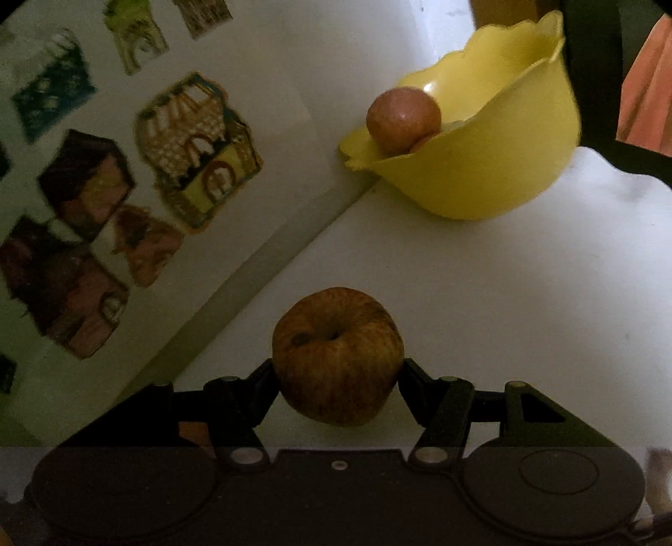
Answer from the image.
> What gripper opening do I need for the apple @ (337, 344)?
roughly 53 millimeters
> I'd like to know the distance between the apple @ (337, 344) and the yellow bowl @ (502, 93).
roughly 139 millimeters
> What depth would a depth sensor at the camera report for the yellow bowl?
roughly 114 millimeters
